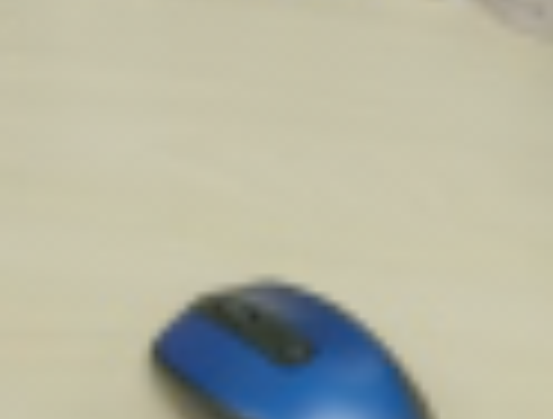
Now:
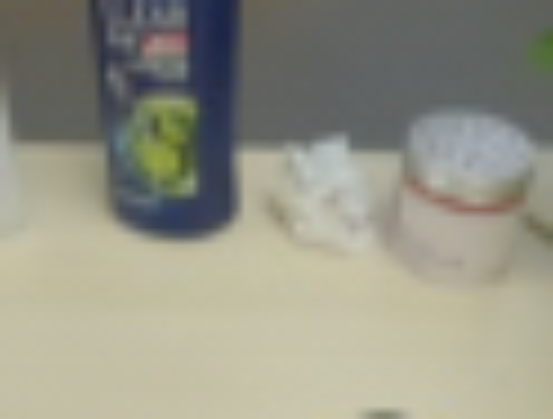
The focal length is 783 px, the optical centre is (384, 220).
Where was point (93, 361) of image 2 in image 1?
[199, 34]
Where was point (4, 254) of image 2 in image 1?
out of view
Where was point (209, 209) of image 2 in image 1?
out of view
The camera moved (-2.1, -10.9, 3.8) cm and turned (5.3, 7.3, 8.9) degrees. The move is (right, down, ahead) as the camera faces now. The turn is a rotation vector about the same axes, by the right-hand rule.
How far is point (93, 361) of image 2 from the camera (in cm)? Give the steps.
Match in image 1: (199, 34)
Lens distortion: too large to triangulate
Depth by eye ~ 34.9 cm
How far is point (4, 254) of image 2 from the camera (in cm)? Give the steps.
Match in image 1: out of view, so can't triangulate
Depth by eye ~ 39.8 cm
